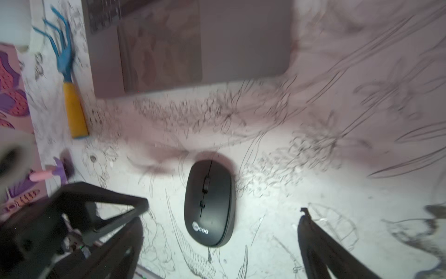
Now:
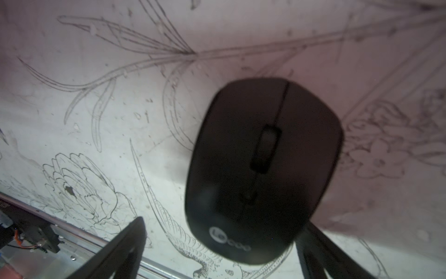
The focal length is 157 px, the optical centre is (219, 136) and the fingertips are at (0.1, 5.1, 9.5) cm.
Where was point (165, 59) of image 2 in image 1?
[178, 154]
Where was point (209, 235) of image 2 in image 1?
[192, 227]
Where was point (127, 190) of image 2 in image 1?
[162, 220]
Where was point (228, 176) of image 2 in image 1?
[196, 197]
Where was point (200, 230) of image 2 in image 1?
[188, 227]
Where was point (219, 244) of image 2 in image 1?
[196, 232]
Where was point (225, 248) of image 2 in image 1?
[198, 233]
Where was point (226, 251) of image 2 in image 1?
[199, 237]
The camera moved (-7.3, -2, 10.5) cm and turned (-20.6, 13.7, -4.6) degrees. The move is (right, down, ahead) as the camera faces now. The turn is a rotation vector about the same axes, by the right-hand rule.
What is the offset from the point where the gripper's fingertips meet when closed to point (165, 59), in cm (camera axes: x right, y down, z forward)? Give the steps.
In image 1: (178, 154)
Lens distortion: small
Without the rotation = (178, 154) rotated by (20.6, -13.7, 4.6) degrees = (133, 90)
Parallax in x = 133 - 165 = -32 px
Pixels from centre = 133 - 219 = -86 px
Depth = (focal length * move right - pixels from centre * move ahead) / parallax = (157 * (-7.3) - (-86) * 10.5) / (-32) = (-1146.1 - (-903)) / (-32) = -243.1 / (-32) = 7.6 cm
Right of the camera ~ -2.6 cm
Down from the camera ~ -3.5 cm
From the fingertips = (right, down, depth) - fingertips = (-2.6, -3.5, 7.6) - (0.1, 5.1, 9.5) = (-2.7, -8.6, -1.9) cm
Would closing now pinch that exact spot? no
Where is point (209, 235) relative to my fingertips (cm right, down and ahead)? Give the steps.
In image 1: (192, 227)
Lens distortion: small
Without the rotation = (192, 227) rotated by (20.6, -13.7, 4.6) degrees = (152, 162)
Parallax in y = 162 - 235 = -73 px
Pixels from centre = 162 - 136 = 26 px
Depth = (focal length * move down - pixels from centre * move ahead) / parallax = (157 * (-2) - 26 * 10.5) / (-73) = (-314 - 273) / (-73) = -587 / (-73) = 8.0 cm
Right of the camera ~ -0.5 cm
Down from the camera ~ 4.7 cm
From the fingertips = (right, down, depth) - fingertips = (-0.5, 4.7, 8.0) - (0.1, 5.1, 9.5) = (-0.6, -0.4, -1.5) cm
Would closing now pinch that exact spot? yes
